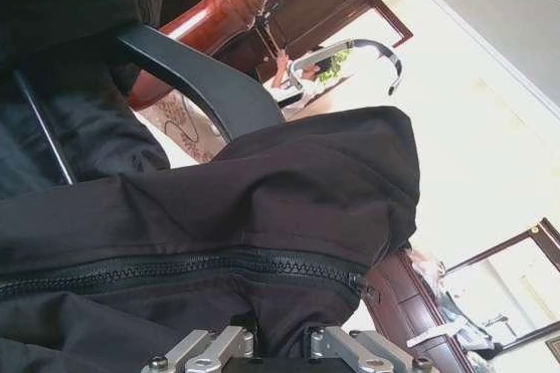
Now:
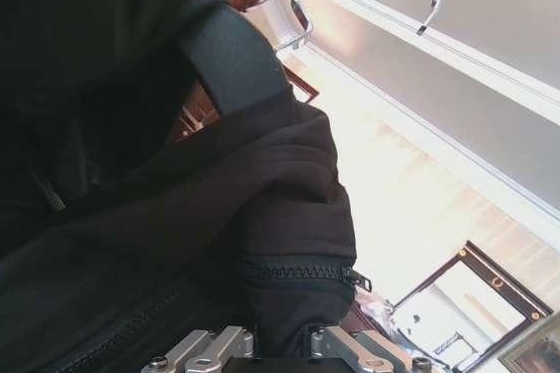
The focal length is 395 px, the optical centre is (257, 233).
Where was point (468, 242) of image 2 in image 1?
[543, 220]
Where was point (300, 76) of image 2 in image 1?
[395, 14]
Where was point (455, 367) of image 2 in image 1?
[497, 341]
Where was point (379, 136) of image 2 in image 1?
[470, 91]
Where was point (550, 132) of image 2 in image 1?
out of view
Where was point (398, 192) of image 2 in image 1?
[478, 155]
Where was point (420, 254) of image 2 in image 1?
[487, 224]
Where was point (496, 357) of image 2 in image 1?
[544, 340]
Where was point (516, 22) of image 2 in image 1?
out of view
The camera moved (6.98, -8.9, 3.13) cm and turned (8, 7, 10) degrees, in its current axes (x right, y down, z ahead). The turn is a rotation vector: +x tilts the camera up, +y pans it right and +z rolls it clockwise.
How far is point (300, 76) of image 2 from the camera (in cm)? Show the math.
In image 1: (395, 14)
Lens distortion: small
Corrected for the turn = (395, 14) rotated by (-8, -7, -10) degrees = (305, 72)
Disparity in x = 305 - 300 = 5 px, too small to triangulate
Estimated depth ≈ 475.8 cm
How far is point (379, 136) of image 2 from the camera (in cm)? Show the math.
In image 1: (470, 91)
Lens distortion: small
Corrected for the turn = (470, 91) rotated by (-8, -7, -10) degrees = (384, 129)
Disparity in y = 129 - 136 = -7 px, too small to triangulate
Estimated depth ≈ 397.9 cm
